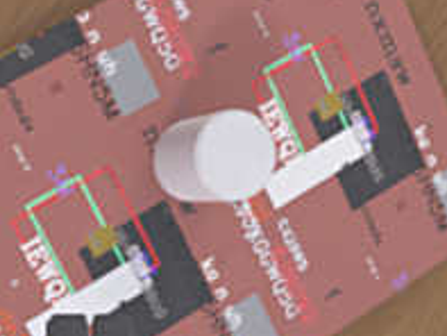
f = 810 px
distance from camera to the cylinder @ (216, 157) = 296 mm
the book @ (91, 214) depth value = 313 mm
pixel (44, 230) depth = 304 mm
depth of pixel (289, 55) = 357 mm
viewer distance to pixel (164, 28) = 331 mm
